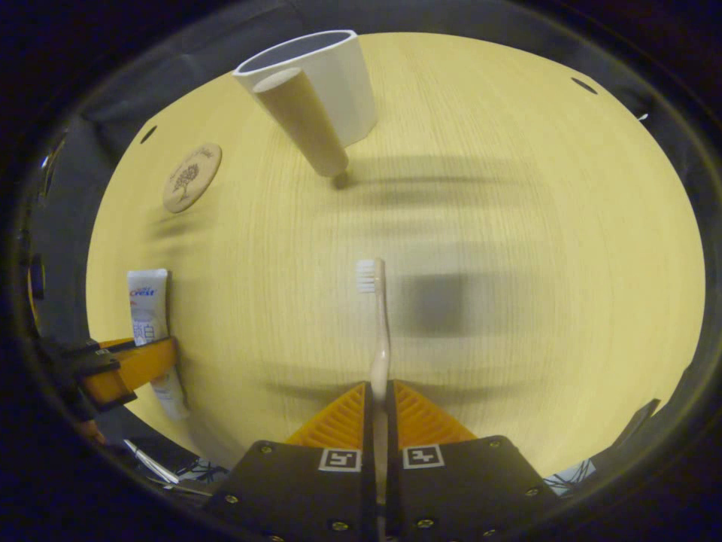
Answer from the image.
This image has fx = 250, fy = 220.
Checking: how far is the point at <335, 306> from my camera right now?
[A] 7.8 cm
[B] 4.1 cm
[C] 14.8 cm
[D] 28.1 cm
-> [C]
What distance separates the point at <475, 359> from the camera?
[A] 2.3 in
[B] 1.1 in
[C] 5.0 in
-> [C]
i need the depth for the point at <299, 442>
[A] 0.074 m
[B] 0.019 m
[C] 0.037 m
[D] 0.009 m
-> [A]
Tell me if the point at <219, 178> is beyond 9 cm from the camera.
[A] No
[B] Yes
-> [B]
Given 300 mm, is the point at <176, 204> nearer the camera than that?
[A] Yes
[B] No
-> [A]
